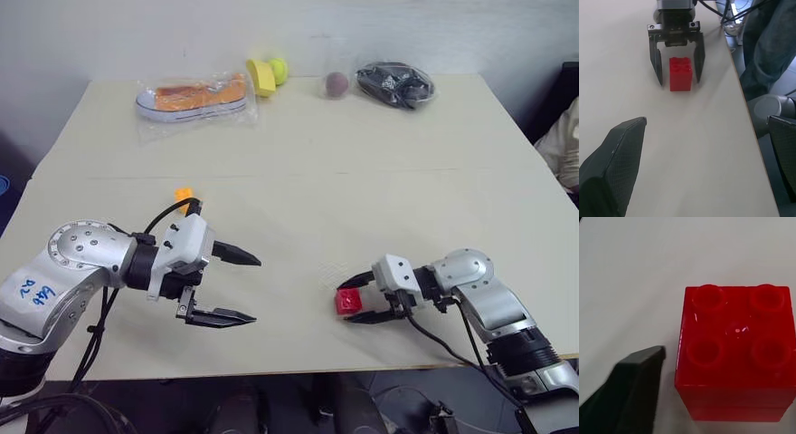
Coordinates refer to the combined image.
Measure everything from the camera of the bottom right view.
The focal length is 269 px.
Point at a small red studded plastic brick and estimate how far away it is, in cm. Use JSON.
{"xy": [740, 352], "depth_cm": 7.6}
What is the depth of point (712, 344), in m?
0.077
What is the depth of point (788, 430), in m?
0.093
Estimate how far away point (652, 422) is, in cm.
8.6
